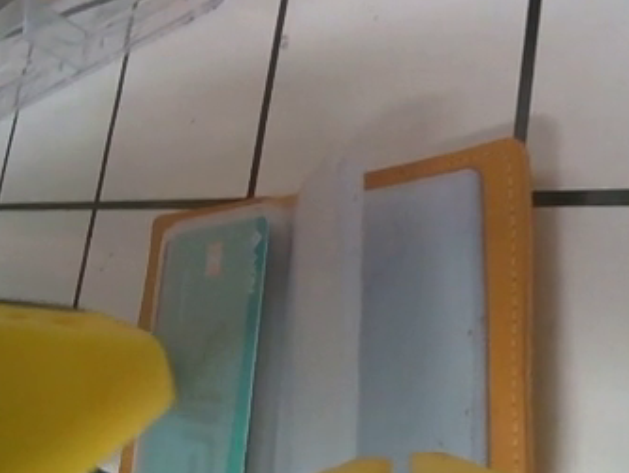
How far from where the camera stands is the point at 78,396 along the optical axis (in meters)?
0.164

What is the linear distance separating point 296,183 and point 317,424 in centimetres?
7.8

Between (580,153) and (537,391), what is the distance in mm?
55

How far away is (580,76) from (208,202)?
0.459ft

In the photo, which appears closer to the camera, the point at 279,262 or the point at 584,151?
the point at 584,151

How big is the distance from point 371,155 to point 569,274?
0.072 metres

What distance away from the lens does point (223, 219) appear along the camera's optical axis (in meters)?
0.236

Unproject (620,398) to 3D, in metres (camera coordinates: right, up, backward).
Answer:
(0.064, -0.034, -0.150)

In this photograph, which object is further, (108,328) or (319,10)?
(319,10)

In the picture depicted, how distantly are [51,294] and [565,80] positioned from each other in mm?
241

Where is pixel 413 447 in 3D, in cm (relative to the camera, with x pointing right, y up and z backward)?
(2.3, -4.8, -16.8)

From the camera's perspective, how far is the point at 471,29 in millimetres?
197

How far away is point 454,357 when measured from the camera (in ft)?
0.542

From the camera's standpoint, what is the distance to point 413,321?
174 millimetres

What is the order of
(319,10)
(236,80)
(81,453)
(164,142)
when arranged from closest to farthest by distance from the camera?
1. (81,453)
2. (319,10)
3. (236,80)
4. (164,142)

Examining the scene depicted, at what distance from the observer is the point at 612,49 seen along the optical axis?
16.6 cm

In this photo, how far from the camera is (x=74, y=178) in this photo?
1.108 ft

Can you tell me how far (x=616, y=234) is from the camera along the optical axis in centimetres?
15.7

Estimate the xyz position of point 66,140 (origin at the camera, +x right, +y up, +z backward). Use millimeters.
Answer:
(-113, 44, -352)

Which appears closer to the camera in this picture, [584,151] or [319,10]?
[584,151]

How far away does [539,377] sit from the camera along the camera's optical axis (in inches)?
6.44

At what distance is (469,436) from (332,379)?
1.63 inches

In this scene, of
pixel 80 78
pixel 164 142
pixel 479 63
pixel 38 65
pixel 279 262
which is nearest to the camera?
pixel 479 63
